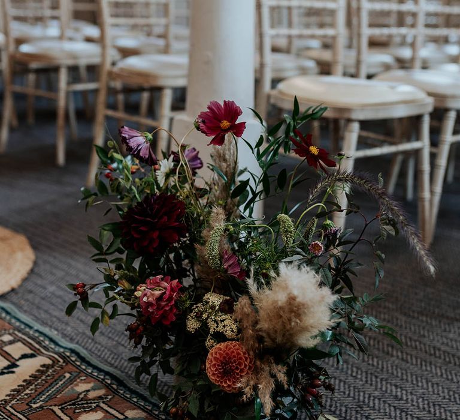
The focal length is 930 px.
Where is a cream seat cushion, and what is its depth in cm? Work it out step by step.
Position in the image: (348, 92)
Endpoints: (276, 88), (426, 95)
Span in pixels = √((426 - 276)² + (95 - 88)²) = 150 px
Actual span ≈ 41.1 cm
Depth = focal length · actual span / span in pixels = 930 · 41.1 / 150 = 254.8 cm
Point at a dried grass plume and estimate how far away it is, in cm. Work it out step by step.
Position in the image: (293, 308)
Endpoints: (280, 345), (306, 267)
Span in pixels = √((306 - 280)² + (345 - 267)²) = 82 px
Actual span ≈ 13.1 cm
Depth = focal length · actual span / span in pixels = 930 · 13.1 / 82 = 148.6 cm
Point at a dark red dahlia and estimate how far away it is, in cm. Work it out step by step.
Position in the image: (153, 224)
Endpoints: (123, 245), (183, 203)
Span in pixels = √((183 - 123)² + (245 - 203)²) = 73 px
Actual span ≈ 12.8 cm
Depth = focal length · actual span / span in pixels = 930 · 12.8 / 73 = 163.1 cm
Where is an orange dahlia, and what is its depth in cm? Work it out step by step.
Position in the image: (228, 365)
Endpoints: (227, 392), (229, 341)
Span in pixels = √((229 - 227)² + (392 - 341)²) = 51 px
Actual span ≈ 8.3 cm
Depth = focal length · actual span / span in pixels = 930 · 8.3 / 51 = 151.4 cm
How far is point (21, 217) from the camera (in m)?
3.103
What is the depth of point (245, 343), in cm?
154.7
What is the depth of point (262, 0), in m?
2.707
